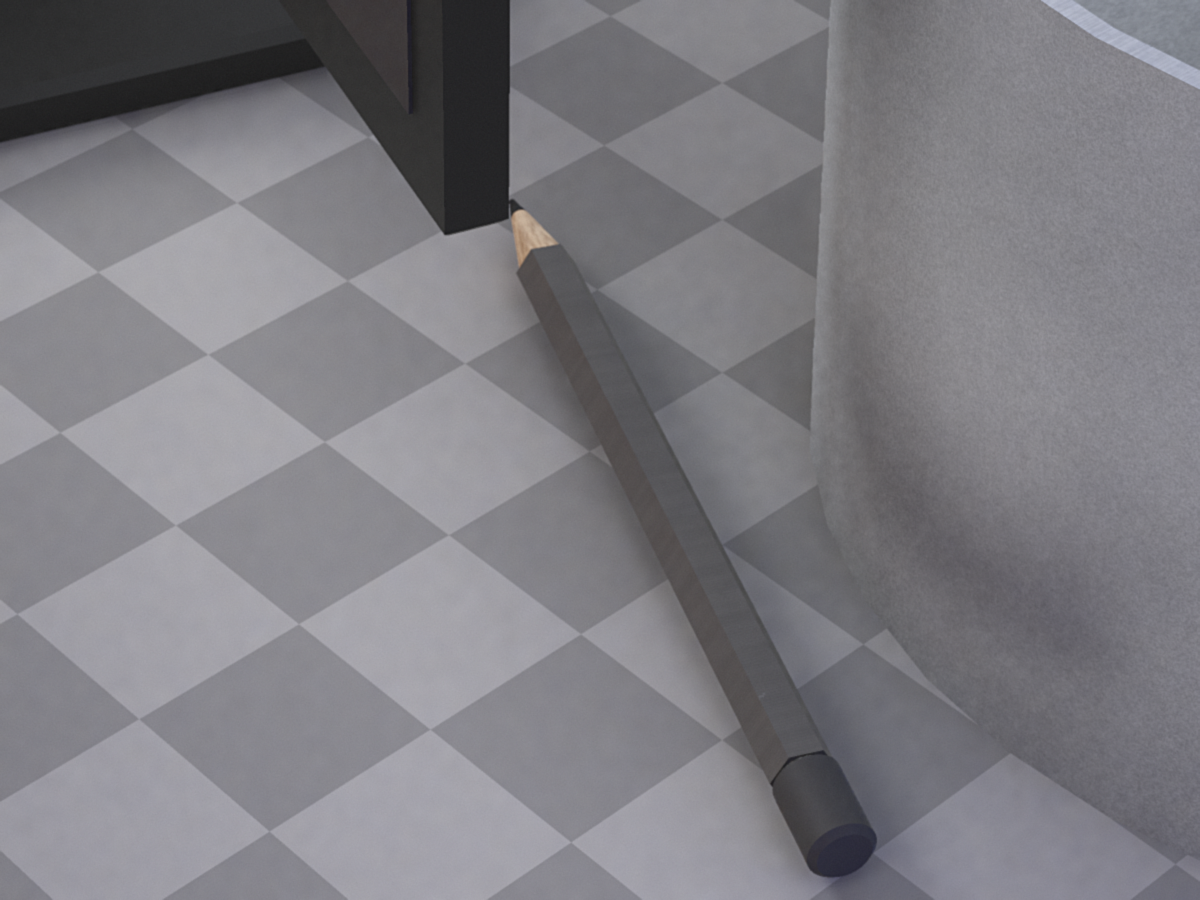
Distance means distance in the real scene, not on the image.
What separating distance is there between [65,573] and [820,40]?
0.180 meters

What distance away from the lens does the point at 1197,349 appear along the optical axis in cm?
38.1

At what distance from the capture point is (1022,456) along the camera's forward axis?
0.413m

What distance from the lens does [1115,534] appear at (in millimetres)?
407

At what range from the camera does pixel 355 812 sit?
433mm

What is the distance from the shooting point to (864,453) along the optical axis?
1.488 ft

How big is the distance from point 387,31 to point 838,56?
0.277 feet

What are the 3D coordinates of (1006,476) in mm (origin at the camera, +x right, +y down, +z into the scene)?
(51, 3, 418)

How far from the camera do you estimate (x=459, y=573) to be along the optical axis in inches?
18.46

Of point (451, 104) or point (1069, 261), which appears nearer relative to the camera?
point (451, 104)

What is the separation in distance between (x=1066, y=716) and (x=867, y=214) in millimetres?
70

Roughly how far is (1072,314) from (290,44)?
0.666 feet

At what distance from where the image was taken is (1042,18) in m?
0.375

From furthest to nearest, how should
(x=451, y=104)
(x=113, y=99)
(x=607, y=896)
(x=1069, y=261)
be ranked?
1. (x=113, y=99)
2. (x=607, y=896)
3. (x=1069, y=261)
4. (x=451, y=104)

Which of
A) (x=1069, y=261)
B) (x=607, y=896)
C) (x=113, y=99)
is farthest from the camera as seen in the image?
(x=113, y=99)

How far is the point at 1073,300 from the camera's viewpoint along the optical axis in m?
0.392

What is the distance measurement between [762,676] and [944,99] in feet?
0.282

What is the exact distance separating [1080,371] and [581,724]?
9.1 centimetres

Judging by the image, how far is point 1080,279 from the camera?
15.32 inches

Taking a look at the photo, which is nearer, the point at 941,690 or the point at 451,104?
the point at 451,104

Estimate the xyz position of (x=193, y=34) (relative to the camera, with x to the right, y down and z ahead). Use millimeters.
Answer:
(-68, -69, 554)

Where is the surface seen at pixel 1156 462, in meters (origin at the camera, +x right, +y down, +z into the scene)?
(0.066, 0.001, 0.395)

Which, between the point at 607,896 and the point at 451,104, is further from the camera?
the point at 607,896
